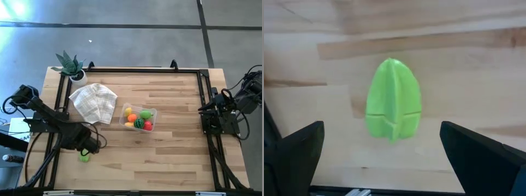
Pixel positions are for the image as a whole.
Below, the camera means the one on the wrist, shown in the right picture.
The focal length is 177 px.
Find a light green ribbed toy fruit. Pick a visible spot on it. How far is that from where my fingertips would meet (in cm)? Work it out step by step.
Where the fingertips would meet: at (386, 130), depth ~ 11.0 cm
Light green ribbed toy fruit: at (393, 101), depth ~ 14.6 cm
Ahead = object depth - fingertip depth = 14.6 - 11.0 = 3.6 cm
Right of the fingertips ~ 0.9 cm
Down from the fingertips ~ -1.8 cm
Distance = sqrt(ahead**2 + right**2 + down**2) = sqrt(3.6**2 + 0.9**2 + (-1.8)**2) = 4.1 cm
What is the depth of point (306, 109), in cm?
20.7
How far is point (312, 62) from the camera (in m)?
0.172
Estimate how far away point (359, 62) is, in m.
0.167
